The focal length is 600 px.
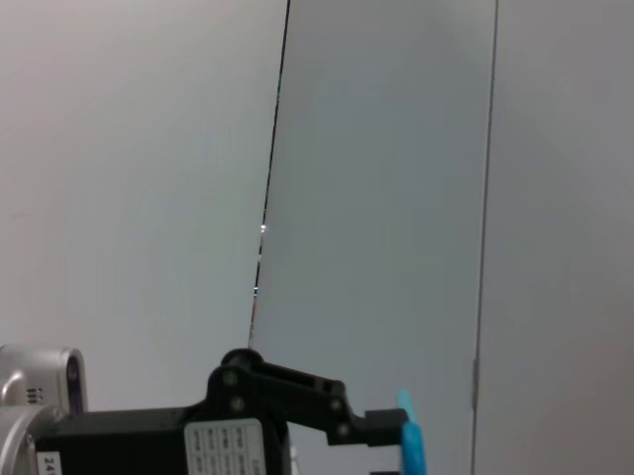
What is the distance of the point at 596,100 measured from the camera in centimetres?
54.0

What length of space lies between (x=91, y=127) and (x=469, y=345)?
1.742 ft

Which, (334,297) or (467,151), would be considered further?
(334,297)

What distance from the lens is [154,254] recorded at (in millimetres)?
805

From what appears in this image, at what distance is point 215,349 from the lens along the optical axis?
2.803 feet

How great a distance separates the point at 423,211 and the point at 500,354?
0.603 ft

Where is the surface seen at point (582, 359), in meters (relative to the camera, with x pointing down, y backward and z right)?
(0.101, -0.507, 0.217)

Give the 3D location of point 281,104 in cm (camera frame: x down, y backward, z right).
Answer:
(-21.1, -93.8, -6.6)

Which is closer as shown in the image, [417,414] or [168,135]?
[417,414]

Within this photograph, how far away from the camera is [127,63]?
800 mm

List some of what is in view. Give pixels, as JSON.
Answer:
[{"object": "scissors", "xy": [411, 446]}]

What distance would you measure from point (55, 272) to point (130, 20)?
34.7cm

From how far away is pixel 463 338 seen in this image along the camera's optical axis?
0.601m

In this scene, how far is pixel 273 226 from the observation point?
2.935ft

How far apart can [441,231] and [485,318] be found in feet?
0.362

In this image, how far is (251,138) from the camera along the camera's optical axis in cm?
91.2

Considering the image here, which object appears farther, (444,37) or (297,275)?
(297,275)

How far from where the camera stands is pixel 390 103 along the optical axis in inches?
29.42
